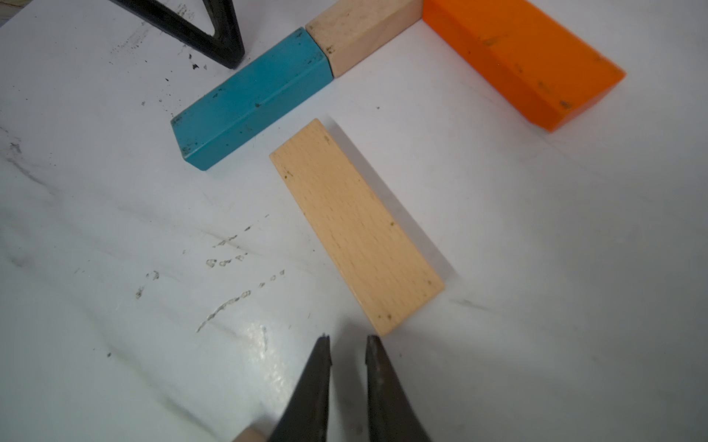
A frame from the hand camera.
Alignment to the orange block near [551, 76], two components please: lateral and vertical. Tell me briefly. Move 0.083 m to the right and 0.089 m up.
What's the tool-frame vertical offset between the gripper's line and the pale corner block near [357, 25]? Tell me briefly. Estimate: 0.111 m up.
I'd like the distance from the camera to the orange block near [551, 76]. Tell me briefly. Around 0.100 m.
